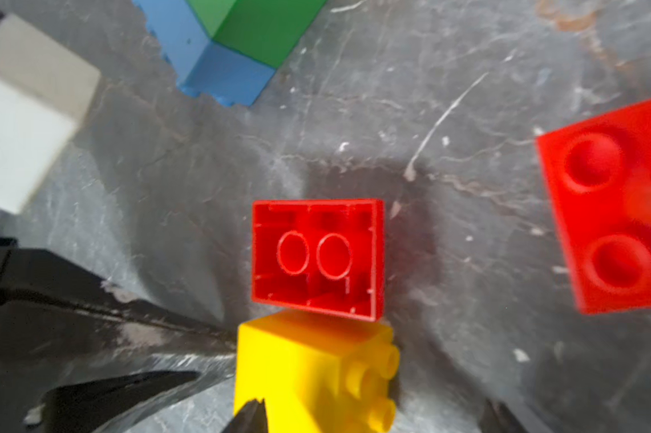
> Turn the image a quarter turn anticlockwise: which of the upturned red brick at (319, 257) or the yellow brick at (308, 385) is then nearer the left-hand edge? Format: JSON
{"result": "the upturned red brick"}
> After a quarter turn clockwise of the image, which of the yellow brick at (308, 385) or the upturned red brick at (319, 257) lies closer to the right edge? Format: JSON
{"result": "the upturned red brick"}
